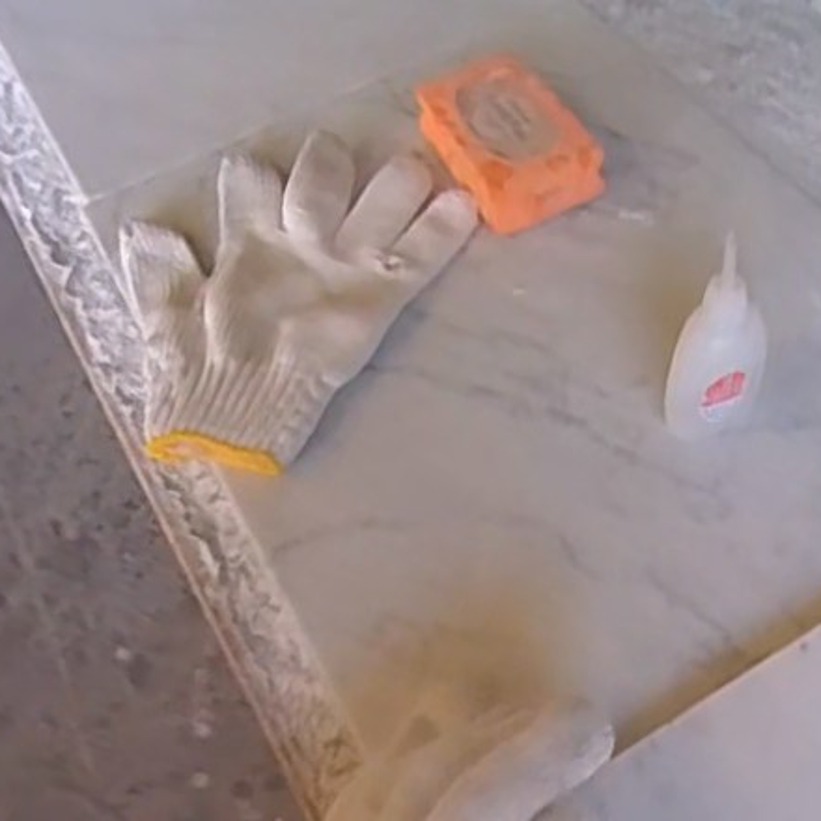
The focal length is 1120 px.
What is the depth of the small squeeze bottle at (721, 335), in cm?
42.9
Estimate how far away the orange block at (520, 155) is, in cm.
55.9
